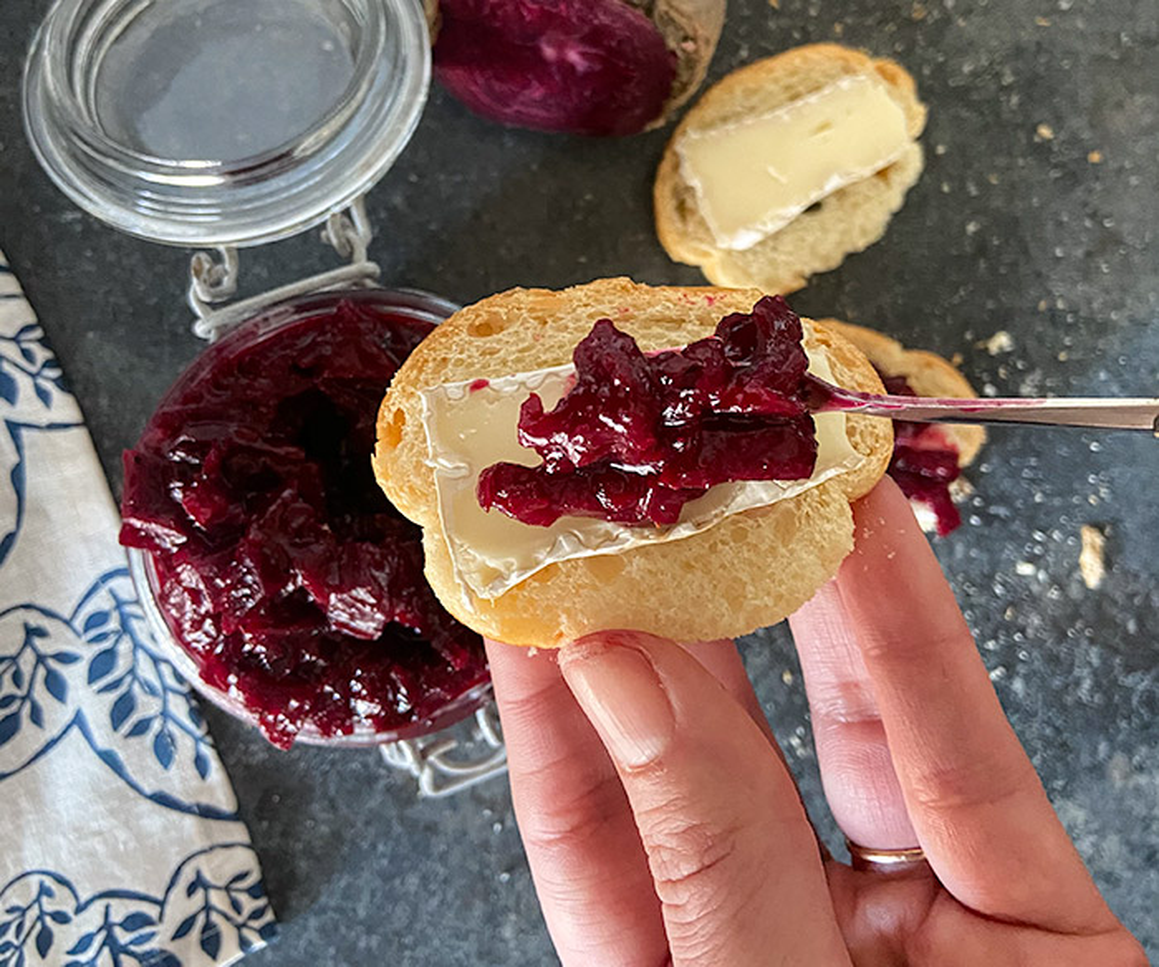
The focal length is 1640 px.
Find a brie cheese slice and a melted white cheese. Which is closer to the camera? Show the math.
Brie cheese slice: at (790, 158), depth ≈ 38.8 cm
Melted white cheese: at (532, 548), depth ≈ 28.7 cm
Comparison: 28.7 < 38.8
Answer: melted white cheese
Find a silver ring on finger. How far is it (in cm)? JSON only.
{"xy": [886, 858], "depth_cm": 35.2}
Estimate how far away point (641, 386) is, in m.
0.272
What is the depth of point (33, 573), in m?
0.374
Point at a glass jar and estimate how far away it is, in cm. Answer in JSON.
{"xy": [341, 510], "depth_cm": 33.8}
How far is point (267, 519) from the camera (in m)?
0.317
